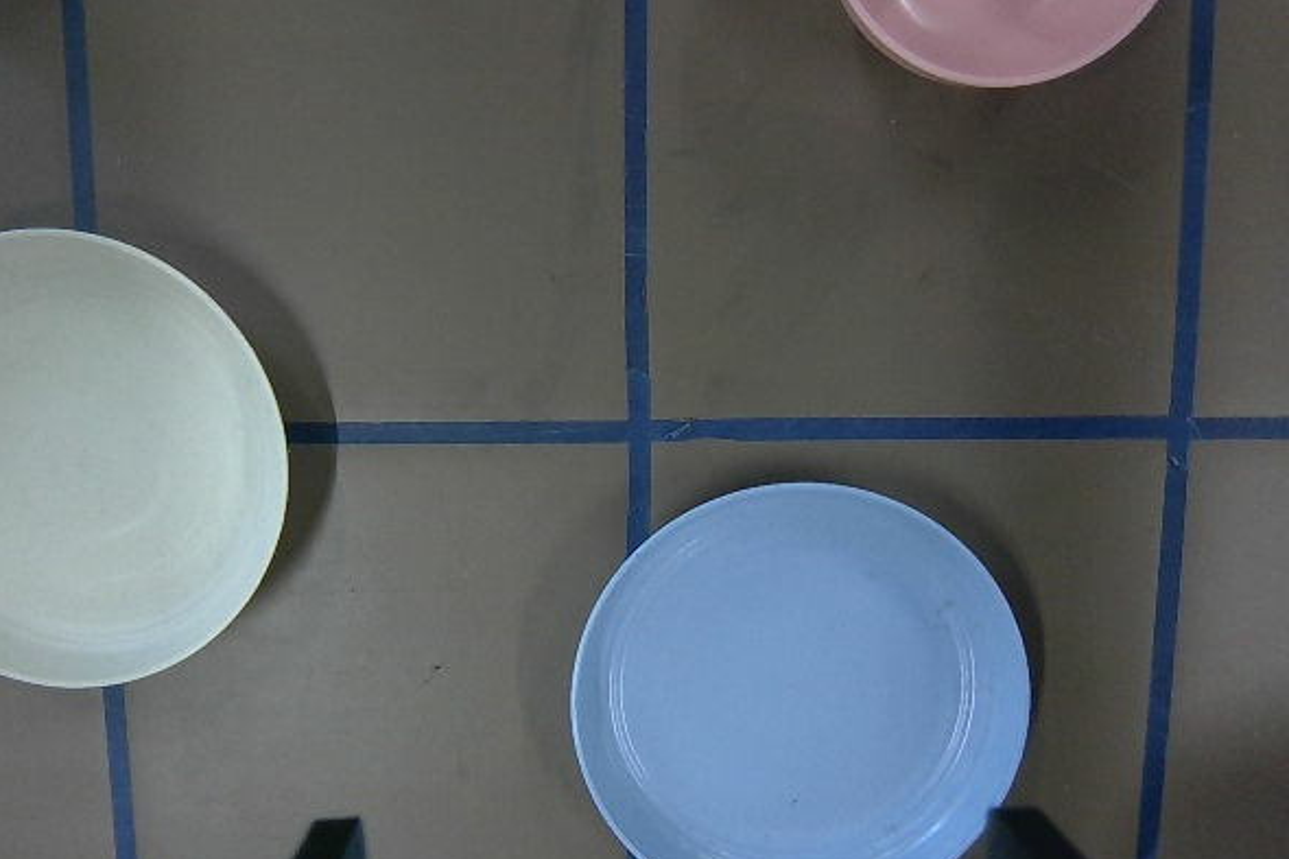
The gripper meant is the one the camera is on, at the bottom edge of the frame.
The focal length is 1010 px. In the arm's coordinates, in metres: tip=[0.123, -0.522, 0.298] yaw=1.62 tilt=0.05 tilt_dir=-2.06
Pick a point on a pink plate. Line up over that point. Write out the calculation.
Pink plate: pixel (986, 16)
Where the gripper would land: (651, 556)
Offset right in the image ≈ 0.142 m
Offset up in the image ≈ 0.225 m
Image right, in the arm's axes = (cos(yaw), sin(yaw)) = (cos(1.62), sin(1.62)) = (-0.049, 0.999)
Image up, in the arm's axes = (-sin(yaw), cos(yaw)) = (-0.999, -0.049)
Move = offset right * image right + offset up * image up = 0.142 * (-0.049, 0.999) + 0.225 * (-0.999, -0.049) = (-0.232, 0.131) m
Target = tip + move = (0.123, -0.522) + (-0.232, 0.131) = (-0.109, -0.391) m
Distance to move = sqrt((-0.232)^2 + 0.131^2) = 0.266 m
Lined up before moving (within 0.02 m)? 0.266 >= 0.02, so no
